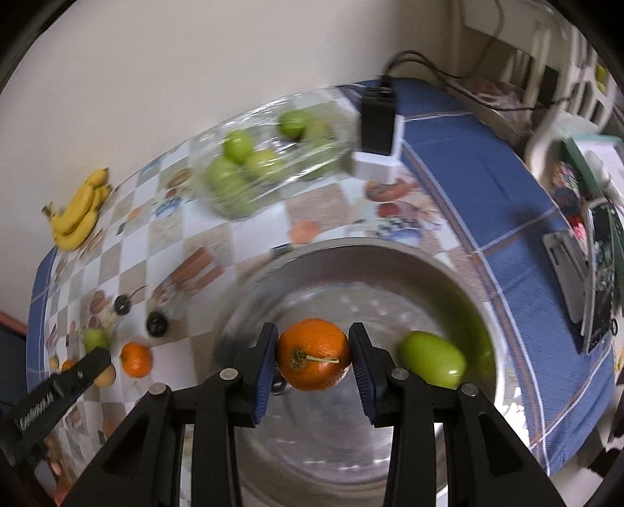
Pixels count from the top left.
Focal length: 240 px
Depth ordering question: the point at (267, 119) in front of the point at (444, 183) relative to the camera? Yes or no?
No.

Less than 0.09m between the lens and the point at (254, 300)? Yes or no?
No.

How far is the point at (161, 396) from me, looking through this camera in m? A rough figure will do.
0.06m.

distance from camera to the point at (155, 238) in m? A rough figure will do.
0.28m.

So how far away from us is the point at (255, 67) in this picture in m? A rough figure will do.
0.30m.

Guess how far the point at (424, 188) is from the lens. Answer in m. A rough figure will do.
0.24m.

Calculate the distance from the point at (267, 119) to the point at (254, 300). Answer in m. A rough figure will do.
0.24m.

